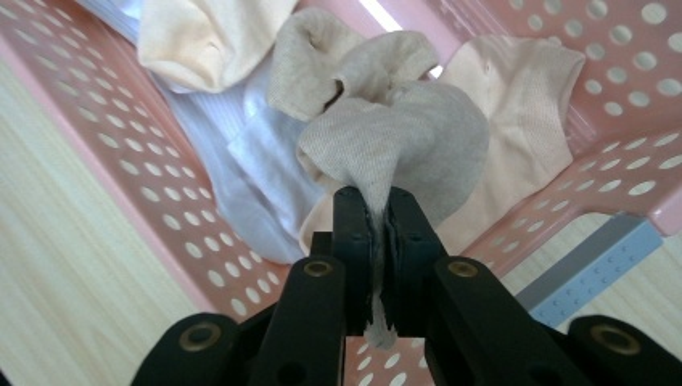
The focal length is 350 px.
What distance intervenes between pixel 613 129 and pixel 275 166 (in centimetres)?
18.1

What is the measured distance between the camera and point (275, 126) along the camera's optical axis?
0.186m

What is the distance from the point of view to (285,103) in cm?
15.9

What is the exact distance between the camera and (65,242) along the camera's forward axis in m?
0.228

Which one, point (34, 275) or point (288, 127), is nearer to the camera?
point (288, 127)

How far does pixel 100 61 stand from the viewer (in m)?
0.200

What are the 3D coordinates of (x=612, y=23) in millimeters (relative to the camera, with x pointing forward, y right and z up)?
(150, 117, 73)

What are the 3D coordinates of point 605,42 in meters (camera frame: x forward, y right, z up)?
(0.158, 0.121, 0.068)

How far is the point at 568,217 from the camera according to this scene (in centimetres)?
15.6

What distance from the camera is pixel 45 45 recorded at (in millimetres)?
162

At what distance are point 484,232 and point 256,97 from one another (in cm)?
14.8

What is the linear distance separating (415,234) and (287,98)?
0.104 meters

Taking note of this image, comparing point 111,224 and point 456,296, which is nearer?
point 456,296

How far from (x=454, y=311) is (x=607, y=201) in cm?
12.3

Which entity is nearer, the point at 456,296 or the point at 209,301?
the point at 456,296

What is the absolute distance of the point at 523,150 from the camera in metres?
0.195

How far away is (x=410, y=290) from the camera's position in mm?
78

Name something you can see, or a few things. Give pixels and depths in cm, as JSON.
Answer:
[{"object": "grey strip", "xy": [583, 269], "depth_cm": 12.1}, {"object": "white sock", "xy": [250, 153], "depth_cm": 17.7}, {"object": "basket", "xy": [137, 145], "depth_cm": 16.9}, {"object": "beige sock", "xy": [402, 137], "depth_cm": 11.4}]
